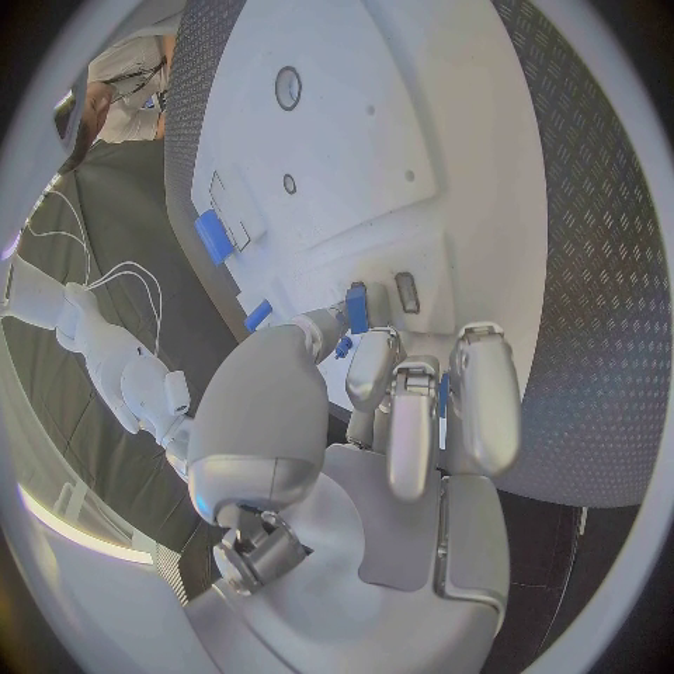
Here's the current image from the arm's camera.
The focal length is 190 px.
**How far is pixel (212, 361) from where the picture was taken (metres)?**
0.891 metres

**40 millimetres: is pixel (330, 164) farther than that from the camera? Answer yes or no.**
yes

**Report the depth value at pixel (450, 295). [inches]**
3.8 inches

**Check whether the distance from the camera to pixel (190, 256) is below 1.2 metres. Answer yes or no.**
yes

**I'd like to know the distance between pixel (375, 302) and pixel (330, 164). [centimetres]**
7.3 centimetres

